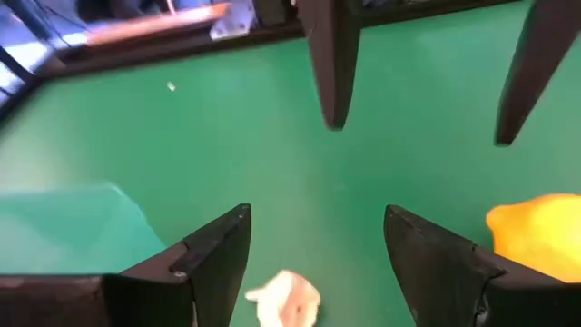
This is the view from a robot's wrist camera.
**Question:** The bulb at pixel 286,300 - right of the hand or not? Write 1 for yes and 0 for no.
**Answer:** 0

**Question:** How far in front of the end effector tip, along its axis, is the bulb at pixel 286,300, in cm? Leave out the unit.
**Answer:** 1.8

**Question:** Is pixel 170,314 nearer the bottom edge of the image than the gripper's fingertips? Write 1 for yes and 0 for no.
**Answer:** 1

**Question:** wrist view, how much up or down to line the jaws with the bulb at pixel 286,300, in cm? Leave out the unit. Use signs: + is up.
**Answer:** -5.7

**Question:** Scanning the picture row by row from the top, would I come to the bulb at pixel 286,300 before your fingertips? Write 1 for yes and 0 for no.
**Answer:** 0

